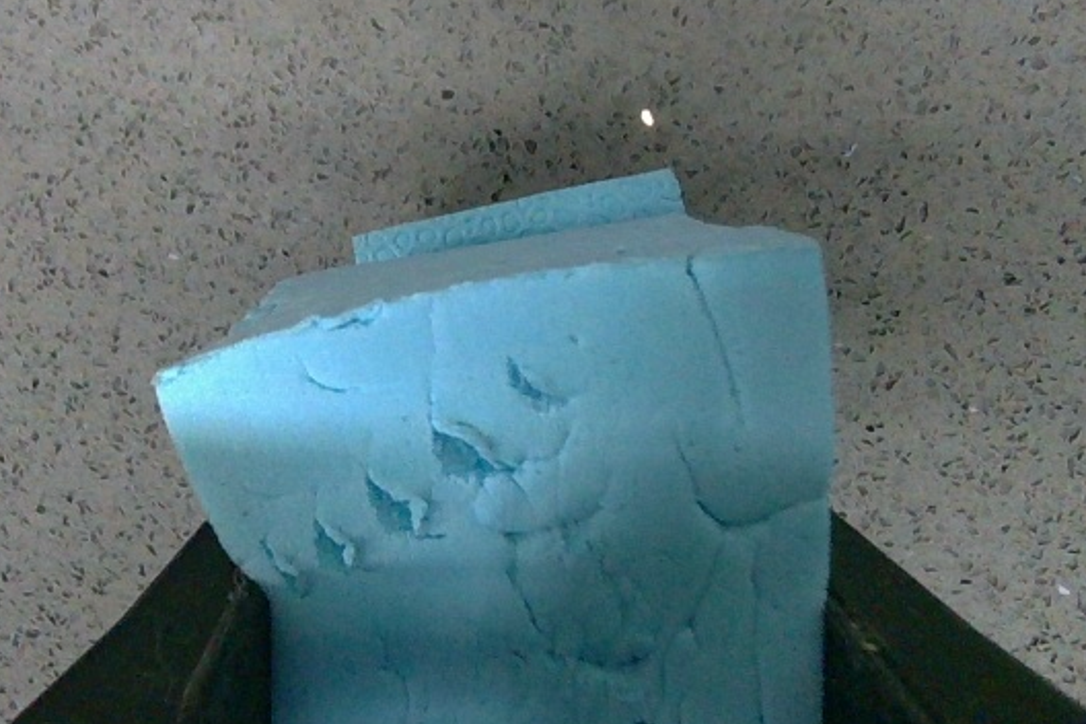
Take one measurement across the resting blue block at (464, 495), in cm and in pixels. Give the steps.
Physical size ≈ 5.4 cm
Endpoints: (198, 495), (825, 495)
Apparent size = 825 - 198 = 627 px
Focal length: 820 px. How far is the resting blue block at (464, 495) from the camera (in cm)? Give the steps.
Depth = focal length · physical size / apparent size = 820 · 5.4 / 627 = 7.1 cm
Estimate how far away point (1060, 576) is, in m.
0.19
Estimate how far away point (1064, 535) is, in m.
0.19
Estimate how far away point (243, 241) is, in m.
0.21
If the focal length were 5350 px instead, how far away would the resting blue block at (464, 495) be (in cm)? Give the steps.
Depth = focal length · physical size / apparent size = 5350 · 5.4 / 627 = 46.1 cm
